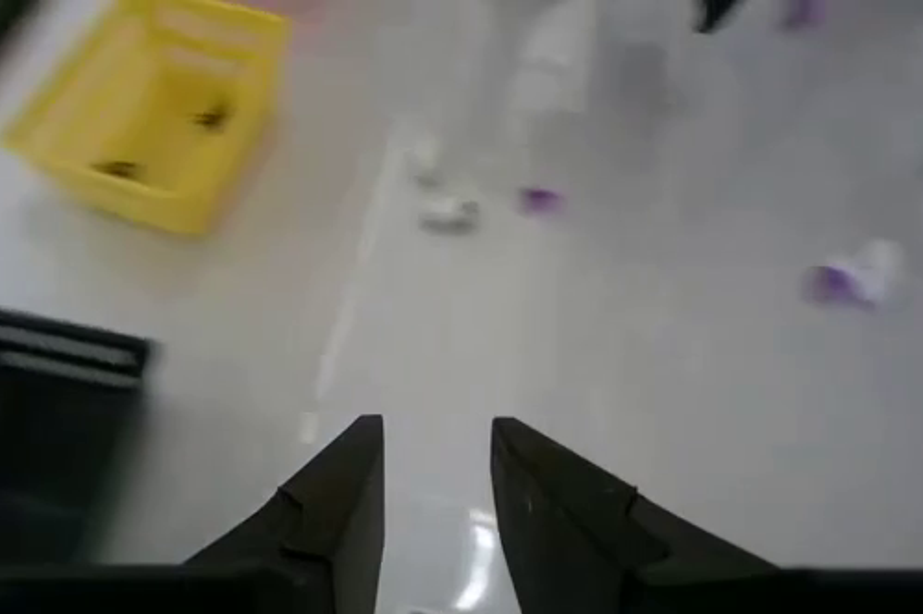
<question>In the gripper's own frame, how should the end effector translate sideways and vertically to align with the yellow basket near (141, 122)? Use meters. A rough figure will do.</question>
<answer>It's 0.17 meters to the left and 0.06 meters up.</answer>
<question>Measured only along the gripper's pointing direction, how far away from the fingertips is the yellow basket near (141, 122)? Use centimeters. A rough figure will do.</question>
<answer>Still 32 centimeters.</answer>
